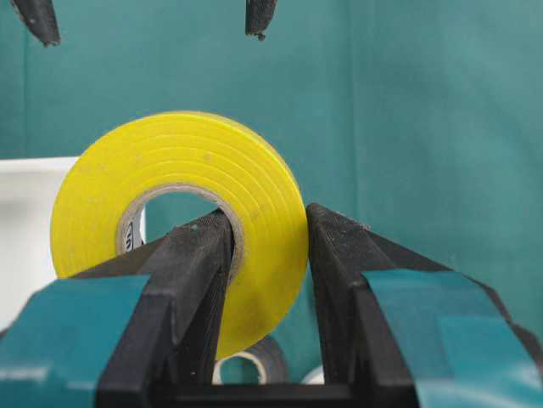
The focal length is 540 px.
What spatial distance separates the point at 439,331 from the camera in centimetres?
7.3

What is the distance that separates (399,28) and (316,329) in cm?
23.4

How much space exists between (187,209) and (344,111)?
139mm

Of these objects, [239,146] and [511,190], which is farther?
[511,190]

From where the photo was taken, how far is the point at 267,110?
0.411 meters

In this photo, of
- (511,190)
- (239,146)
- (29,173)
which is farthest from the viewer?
(511,190)

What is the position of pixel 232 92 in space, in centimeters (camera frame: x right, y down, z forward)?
(-2.7, -8.2, 41.1)

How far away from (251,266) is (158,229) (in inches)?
10.38

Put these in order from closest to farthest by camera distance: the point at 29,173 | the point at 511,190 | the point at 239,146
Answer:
the point at 239,146 → the point at 29,173 → the point at 511,190

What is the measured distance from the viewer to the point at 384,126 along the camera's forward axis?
0.409 m

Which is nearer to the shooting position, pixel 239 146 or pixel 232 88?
pixel 239 146

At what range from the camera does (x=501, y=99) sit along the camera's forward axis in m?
0.410

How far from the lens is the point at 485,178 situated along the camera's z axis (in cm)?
40.6

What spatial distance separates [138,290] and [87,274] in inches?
0.65

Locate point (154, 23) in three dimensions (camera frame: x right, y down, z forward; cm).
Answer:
(-8.6, -13.5, 41.3)

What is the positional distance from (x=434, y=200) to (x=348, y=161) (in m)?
0.070

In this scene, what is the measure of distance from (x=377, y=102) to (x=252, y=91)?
9.4 cm

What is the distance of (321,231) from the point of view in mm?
124

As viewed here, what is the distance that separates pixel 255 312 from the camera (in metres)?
0.157

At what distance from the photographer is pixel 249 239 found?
0.150 meters

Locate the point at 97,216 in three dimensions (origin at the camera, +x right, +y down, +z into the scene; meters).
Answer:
(-0.046, 0.004, 0.147)

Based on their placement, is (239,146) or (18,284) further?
(18,284)

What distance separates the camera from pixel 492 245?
40.2 cm
